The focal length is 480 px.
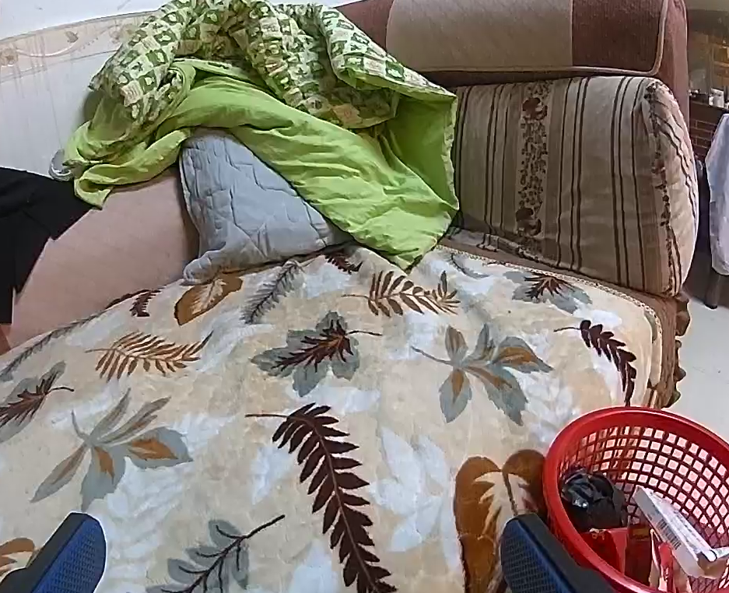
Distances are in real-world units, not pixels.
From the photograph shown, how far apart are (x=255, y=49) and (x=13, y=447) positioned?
2.767ft

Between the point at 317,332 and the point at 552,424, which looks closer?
the point at 552,424

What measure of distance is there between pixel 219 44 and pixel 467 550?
3.318 feet

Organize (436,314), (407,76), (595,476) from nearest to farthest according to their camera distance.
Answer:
(595,476), (436,314), (407,76)

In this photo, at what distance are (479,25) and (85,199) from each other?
31.29 inches

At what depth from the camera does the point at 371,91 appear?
0.918m

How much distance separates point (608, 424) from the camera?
1.236 ft

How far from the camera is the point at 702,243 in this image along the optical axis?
5.680 feet

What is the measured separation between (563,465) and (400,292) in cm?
34.1

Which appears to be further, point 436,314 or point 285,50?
point 285,50

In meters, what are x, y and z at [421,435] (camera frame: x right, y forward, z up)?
(0.047, 0.375, -0.111)

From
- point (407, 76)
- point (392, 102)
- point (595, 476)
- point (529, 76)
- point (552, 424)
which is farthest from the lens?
point (392, 102)

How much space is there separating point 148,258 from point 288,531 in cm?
66.1

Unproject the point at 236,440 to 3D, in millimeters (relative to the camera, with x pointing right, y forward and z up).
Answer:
(-109, 386, -122)

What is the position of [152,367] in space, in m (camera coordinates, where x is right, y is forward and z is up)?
(-0.239, 0.499, -0.076)

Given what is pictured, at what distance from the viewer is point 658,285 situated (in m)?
0.626

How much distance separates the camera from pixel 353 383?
0.455 m

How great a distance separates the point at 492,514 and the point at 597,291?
1.446ft

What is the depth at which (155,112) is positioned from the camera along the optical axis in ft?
2.651

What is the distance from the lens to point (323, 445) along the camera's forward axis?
14.61 inches

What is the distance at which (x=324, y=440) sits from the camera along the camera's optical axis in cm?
37.8

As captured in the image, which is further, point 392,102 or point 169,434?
point 392,102

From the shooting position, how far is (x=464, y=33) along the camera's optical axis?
2.689 ft
